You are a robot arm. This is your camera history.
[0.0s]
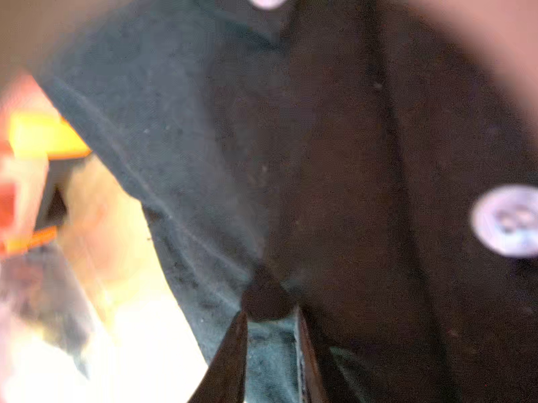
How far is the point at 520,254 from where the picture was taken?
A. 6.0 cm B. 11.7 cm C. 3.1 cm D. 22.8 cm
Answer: A
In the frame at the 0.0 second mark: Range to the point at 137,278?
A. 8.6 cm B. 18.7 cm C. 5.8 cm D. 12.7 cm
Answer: B
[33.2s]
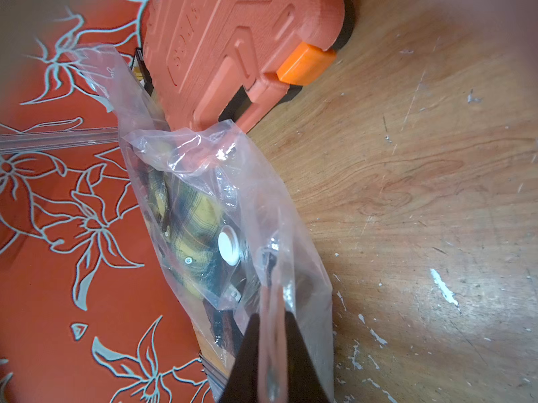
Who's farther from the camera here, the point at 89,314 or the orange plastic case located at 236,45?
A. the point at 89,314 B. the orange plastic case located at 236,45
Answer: A
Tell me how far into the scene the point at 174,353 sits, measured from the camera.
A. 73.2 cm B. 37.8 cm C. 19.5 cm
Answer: A
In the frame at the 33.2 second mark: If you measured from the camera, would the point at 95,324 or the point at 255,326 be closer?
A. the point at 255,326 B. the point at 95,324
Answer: A
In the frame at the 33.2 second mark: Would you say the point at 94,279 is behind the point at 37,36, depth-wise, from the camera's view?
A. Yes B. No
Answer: A
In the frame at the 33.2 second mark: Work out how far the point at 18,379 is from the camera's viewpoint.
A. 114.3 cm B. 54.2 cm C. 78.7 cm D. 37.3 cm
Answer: B
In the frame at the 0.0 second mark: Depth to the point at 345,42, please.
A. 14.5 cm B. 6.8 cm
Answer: B
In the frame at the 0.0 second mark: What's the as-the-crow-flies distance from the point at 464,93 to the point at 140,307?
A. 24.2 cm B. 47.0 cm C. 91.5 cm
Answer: A
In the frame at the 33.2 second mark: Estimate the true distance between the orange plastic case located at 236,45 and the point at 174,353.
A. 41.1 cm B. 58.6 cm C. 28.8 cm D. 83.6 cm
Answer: D
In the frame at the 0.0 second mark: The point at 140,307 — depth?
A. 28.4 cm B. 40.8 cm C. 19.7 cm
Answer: C
